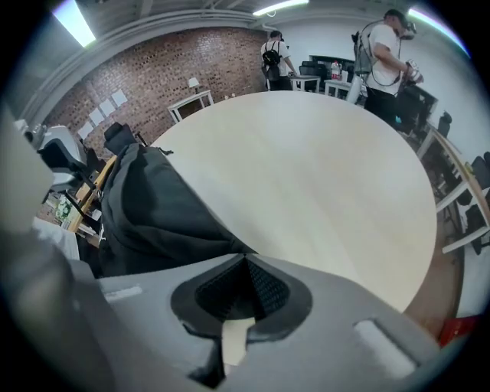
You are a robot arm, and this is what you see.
The z-distance from the camera to the point at (206, 130) is 35 centimeters.
A straight line from the pale tabletop at (306, 168) to the point at (287, 189) would be 6 centimeters long.
Of the point at (227, 98) and the pale tabletop at (306, 168), the one with the larger depth is the point at (227, 98).
Seen from the camera, the point at (294, 211) lies at a depth of 15 centimeters.
The distance between the camera and the point at (298, 155) comes out to 21 centimeters.
